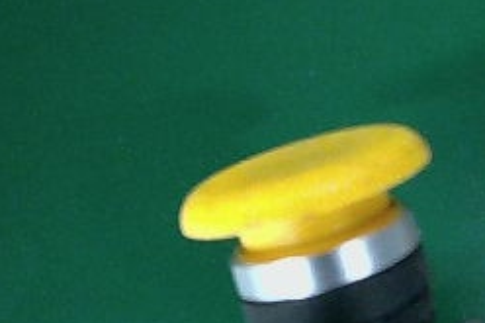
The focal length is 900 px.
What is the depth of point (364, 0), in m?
0.181
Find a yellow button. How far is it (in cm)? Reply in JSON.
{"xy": [309, 194], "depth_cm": 13.9}
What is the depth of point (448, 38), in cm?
18.1
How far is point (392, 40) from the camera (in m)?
0.181
